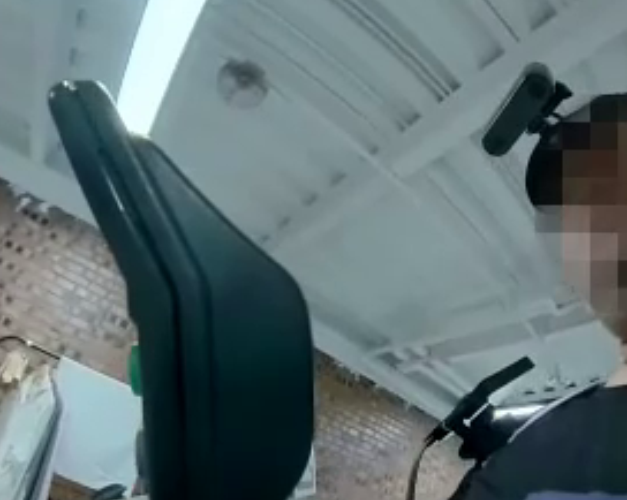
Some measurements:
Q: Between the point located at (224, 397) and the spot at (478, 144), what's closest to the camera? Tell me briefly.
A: Should be the point located at (224, 397).
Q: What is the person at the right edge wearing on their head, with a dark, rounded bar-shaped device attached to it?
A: a dark cap or headgear
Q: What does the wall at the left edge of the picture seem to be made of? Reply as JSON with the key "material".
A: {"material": "brick"}
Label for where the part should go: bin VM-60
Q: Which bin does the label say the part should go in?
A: VM-60
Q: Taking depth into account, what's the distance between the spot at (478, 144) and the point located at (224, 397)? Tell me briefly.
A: Straight line: 2.01 metres.
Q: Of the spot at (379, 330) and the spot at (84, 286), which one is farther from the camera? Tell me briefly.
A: The spot at (379, 330), I'd say.
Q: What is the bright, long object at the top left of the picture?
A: a ceiling light
